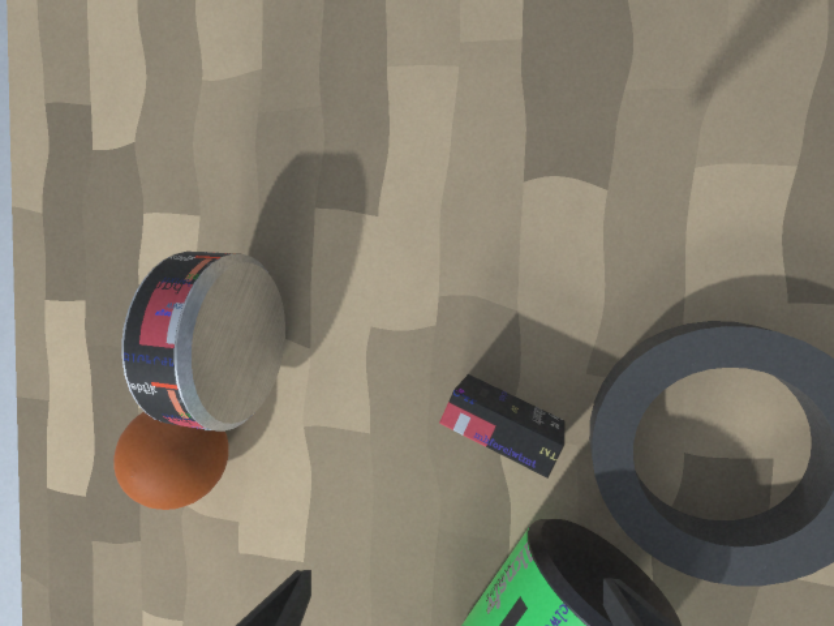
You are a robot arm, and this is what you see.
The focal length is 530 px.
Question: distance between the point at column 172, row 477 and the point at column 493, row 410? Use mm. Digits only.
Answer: 163

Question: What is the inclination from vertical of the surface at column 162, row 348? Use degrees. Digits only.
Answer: 87

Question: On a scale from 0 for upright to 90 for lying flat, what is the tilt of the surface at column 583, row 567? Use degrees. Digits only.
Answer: 0

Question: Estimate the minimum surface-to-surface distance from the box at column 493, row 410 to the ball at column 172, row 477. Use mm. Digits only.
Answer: 126

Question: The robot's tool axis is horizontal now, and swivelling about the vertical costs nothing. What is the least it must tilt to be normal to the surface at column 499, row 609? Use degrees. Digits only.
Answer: 27

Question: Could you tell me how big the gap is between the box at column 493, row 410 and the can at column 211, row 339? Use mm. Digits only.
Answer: 97

